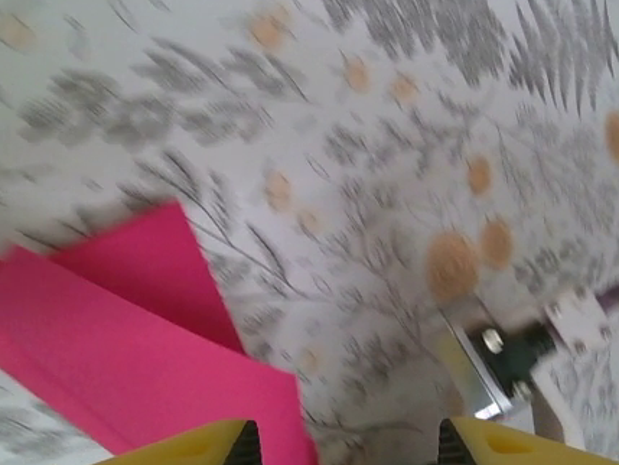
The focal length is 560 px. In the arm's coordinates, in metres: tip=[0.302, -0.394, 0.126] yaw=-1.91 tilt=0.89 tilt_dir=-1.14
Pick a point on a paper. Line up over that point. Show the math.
Paper: at (120, 351)
Where the gripper would land: (130, 383)
Gap right in the picture ≈ -0.005 m
Gap up in the picture ≈ 0.010 m
Picture right, in the arm's axes = (cos(yaw), sin(yaw)) = (cos(-1.91), sin(-1.91)) = (-0.333, -0.943)
Picture up, in the arm's axes = (-sin(yaw), cos(yaw)) = (0.943, -0.333)
Move = gap right × picture right + gap up × picture up = -0.005 × (-0.333, -0.943) + 0.010 × (0.943, -0.333) = (0.011, 0.001) m
Goal = tip + move = (0.302, -0.394) + (0.011, 0.001) = (0.313, -0.393) m
Length of the move = √(0.011² + 0.001²) = 0.011 m
Lined up before the move (within 0.02 m)? 0.011 < 0.02, so yes
